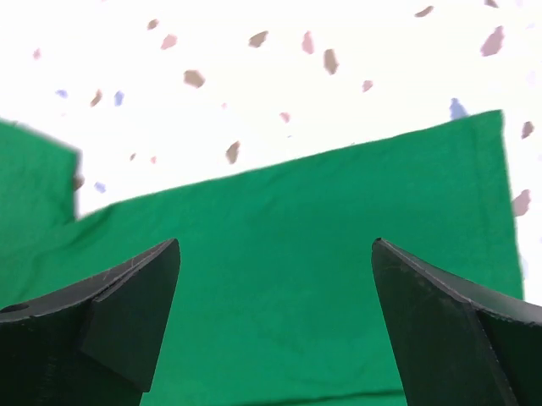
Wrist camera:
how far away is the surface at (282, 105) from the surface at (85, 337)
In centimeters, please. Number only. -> 22.5
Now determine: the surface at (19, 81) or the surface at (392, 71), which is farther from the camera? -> surface at (19, 81)
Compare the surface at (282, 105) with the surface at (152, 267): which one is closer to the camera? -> surface at (152, 267)
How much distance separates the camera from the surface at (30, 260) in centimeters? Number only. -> 30.0
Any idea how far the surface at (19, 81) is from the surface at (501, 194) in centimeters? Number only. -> 42.2
